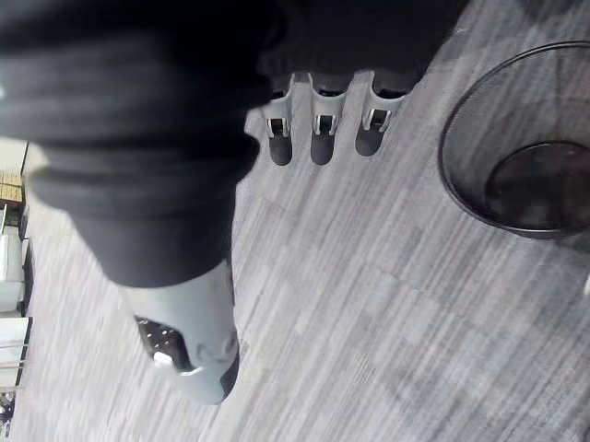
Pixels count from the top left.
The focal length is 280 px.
Query: What's the distance from my viewpoint to the spot at pixel <420, 300> in centimeters? No need to be exact.
Result: 60 cm.
Query: How far away from the viewer does the spot at pixel <368, 349> sit in centimeters? No need to be exact.
Result: 66 cm.
Query: Find the distance between the spot at pixel <253, 219> and the camera. Use centimeters. No need to be exact.
Result: 103 cm.
Query: nearer the camera? the spot at pixel <64, 84> or the spot at pixel <403, 168>
Result: The spot at pixel <64, 84>.
Query: Let me know the depth of the spot at pixel <464, 284>. Use centimeters. No need to be exact.
Result: 55 cm.
Query: Depth of the spot at pixel <383, 317> from the viewer in centimeters? No need to be exact.
Result: 65 cm.
Query: The spot at pixel <403, 168> to the spot at pixel <420, 300>, how far in centimeters? No need to be exact.
Result: 31 cm.
Query: Calculate the distance from the spot at pixel <64, 84> to the spot at pixel <464, 284>. Use centimeters. No need to be exact.
Result: 65 cm.
